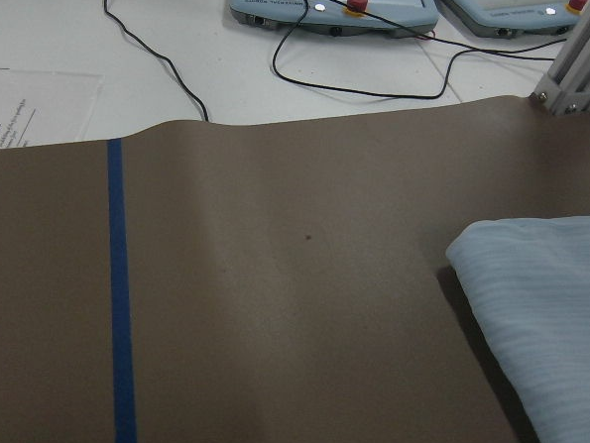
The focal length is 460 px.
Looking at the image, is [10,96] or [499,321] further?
[10,96]

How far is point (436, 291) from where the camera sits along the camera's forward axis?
0.292 meters

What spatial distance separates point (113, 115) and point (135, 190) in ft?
0.794

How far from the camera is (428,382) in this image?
255 mm

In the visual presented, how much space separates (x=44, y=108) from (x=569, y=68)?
20.55 inches

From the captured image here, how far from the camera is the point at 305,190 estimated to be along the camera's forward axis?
13.10 inches

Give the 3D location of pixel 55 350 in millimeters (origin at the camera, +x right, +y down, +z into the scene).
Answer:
(-128, 69, 244)

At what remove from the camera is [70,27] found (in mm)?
616

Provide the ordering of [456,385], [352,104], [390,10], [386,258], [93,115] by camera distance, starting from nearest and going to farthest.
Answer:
[456,385] < [386,258] < [93,115] < [352,104] < [390,10]

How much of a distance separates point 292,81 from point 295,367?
1.399ft

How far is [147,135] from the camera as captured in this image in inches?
13.74

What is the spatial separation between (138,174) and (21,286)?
0.346 ft

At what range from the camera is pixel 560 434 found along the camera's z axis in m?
0.243

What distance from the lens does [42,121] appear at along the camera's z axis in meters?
0.498

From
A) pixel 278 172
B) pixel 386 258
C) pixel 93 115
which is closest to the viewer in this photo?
pixel 386 258

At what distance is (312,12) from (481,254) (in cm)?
47.2

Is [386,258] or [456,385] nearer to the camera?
[456,385]

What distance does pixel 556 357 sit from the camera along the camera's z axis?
0.890 ft

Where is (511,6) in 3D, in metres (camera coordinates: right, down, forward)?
(0.335, -0.333, 0.722)

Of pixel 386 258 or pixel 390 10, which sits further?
pixel 390 10

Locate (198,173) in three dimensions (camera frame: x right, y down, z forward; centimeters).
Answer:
(-6.9, -3.4, 33.2)

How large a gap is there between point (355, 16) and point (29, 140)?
1.452 feet

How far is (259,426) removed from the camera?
0.756 feet
